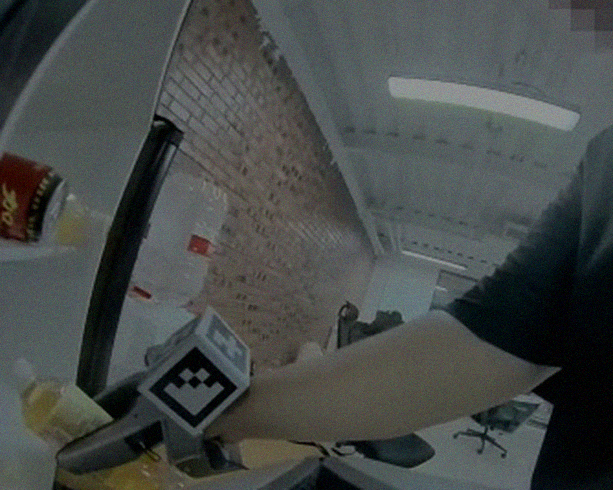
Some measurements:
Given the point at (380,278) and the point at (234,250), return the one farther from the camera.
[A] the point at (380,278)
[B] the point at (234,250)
[A] the point at (380,278)
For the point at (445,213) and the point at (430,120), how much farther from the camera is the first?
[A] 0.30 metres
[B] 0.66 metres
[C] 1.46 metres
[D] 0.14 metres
[C] 1.46 metres
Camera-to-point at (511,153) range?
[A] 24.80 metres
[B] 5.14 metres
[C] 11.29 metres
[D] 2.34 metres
[D] 2.34 metres
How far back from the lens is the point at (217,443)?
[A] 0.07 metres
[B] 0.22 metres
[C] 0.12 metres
[B] 0.22 metres
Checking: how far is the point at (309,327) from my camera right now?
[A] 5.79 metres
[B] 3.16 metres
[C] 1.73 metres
[B] 3.16 metres
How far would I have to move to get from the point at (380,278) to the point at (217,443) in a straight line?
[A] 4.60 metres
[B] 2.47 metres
[A] 4.60 metres
